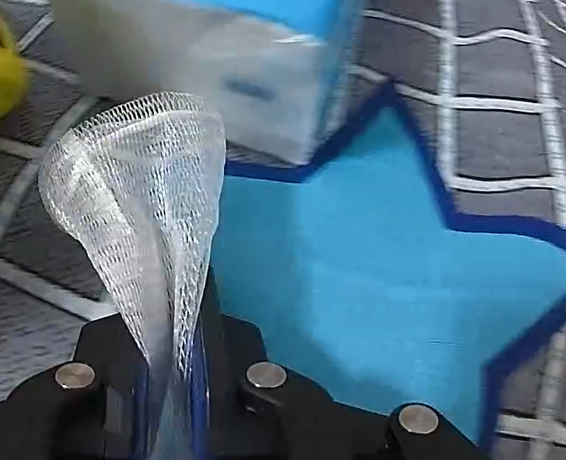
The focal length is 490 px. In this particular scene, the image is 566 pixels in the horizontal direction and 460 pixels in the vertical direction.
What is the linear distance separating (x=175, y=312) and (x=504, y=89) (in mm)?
152

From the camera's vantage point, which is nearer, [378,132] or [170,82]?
[170,82]

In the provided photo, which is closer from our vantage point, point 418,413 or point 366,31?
point 418,413

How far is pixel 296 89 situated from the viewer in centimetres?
12.9

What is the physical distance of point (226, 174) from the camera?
0.497 ft

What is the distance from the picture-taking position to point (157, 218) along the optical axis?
0.108 m

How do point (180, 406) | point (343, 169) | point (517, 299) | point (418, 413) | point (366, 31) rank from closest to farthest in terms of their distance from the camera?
point (418, 413)
point (180, 406)
point (517, 299)
point (343, 169)
point (366, 31)

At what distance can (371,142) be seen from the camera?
16.6 cm

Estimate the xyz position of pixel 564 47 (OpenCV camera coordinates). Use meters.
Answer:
(0.146, -0.081, 0.205)

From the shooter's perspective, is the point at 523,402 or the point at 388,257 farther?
the point at 388,257

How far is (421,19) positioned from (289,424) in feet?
0.627

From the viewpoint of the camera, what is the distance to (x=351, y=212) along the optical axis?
0.493ft

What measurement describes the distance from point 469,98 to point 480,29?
0.045 m

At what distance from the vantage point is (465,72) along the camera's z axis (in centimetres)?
18.7

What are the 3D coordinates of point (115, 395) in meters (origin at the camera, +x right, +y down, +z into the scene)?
(-0.027, 0.030, 0.078)

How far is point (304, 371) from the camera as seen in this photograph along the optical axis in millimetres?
124

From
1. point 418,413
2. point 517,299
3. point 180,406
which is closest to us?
point 418,413

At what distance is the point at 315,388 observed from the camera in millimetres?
83

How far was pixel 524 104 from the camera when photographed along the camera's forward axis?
17.3 centimetres

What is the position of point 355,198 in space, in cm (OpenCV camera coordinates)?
(2.3, -0.9, 15.3)

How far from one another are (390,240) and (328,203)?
0.073 feet

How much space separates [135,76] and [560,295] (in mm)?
150

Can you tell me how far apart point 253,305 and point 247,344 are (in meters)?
0.036
